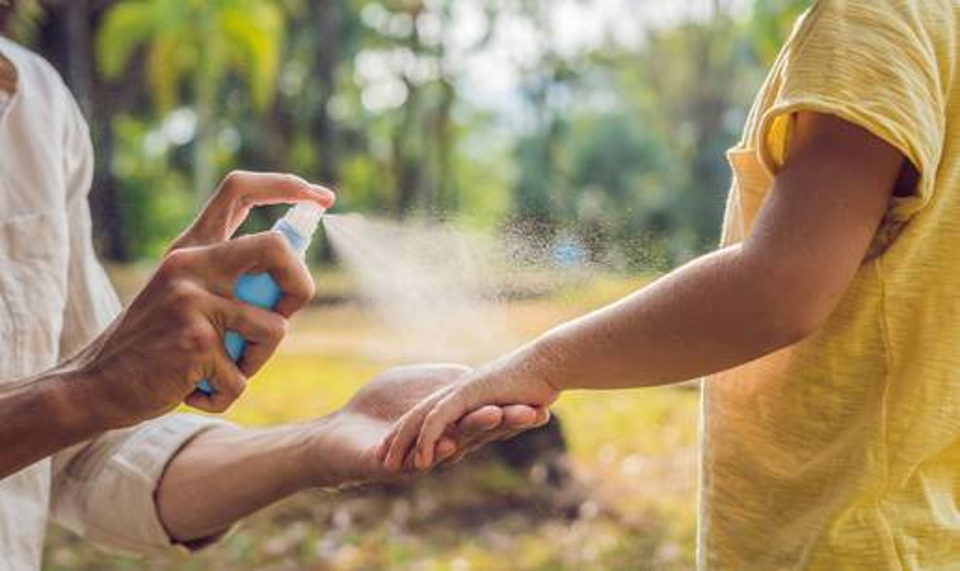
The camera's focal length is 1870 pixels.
<question>Camera-to-blue spray bottle at (266, 283) range?</question>
<answer>98.2 centimetres, roughly.</answer>
<question>How long is the blue spray bottle at (266, 283) in actual size?</question>
<answer>I'd put the blue spray bottle at (266, 283) at 12.0 centimetres.</answer>
